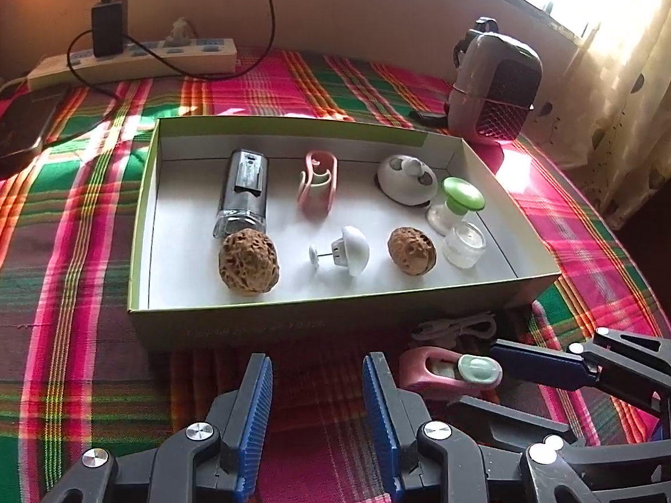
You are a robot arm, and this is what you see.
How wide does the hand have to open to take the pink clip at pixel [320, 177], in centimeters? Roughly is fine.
Roughly 2 centimeters

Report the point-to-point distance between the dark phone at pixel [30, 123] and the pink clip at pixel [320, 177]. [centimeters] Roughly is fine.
Roughly 26 centimeters

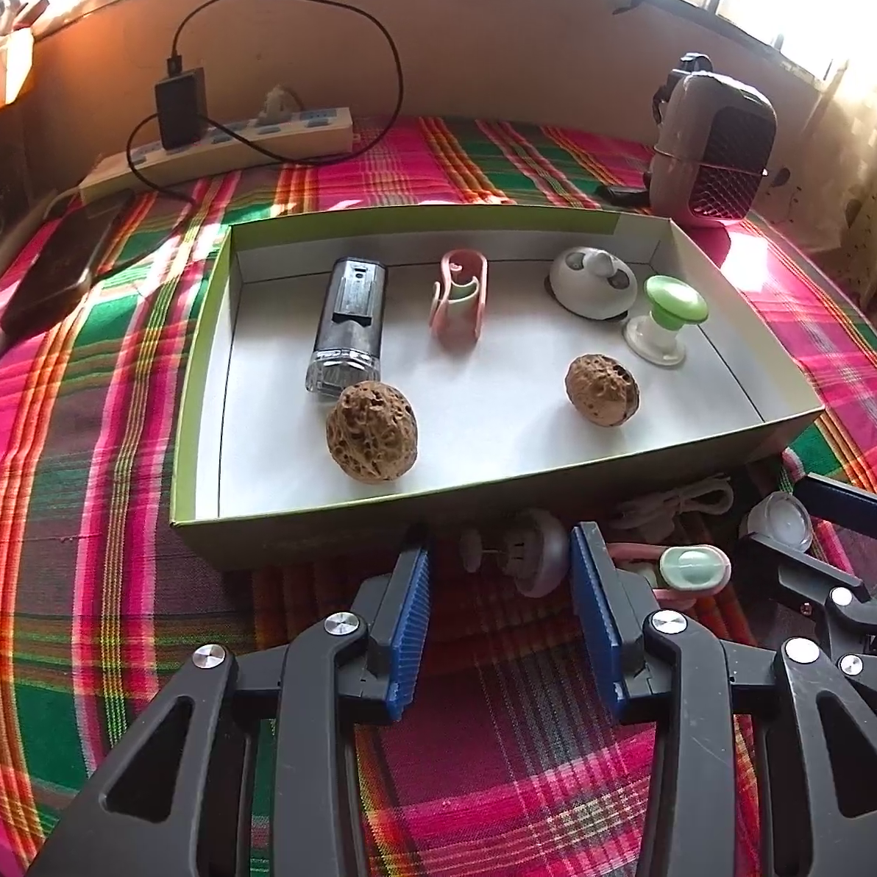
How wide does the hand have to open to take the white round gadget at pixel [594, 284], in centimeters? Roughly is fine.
Roughly 4 centimeters

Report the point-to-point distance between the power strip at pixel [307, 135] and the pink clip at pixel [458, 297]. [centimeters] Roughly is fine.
Roughly 24 centimeters

